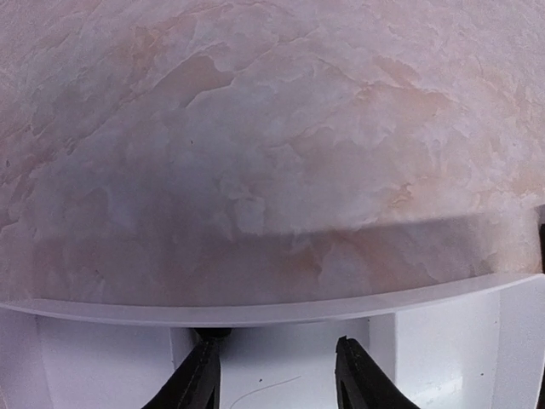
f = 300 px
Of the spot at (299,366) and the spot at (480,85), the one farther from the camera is the spot at (480,85).
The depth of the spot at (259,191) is 137 mm.
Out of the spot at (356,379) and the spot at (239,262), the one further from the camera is the spot at (239,262).
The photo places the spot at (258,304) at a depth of 129 mm.
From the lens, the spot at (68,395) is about 119 mm away.
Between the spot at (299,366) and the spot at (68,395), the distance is 133 mm.
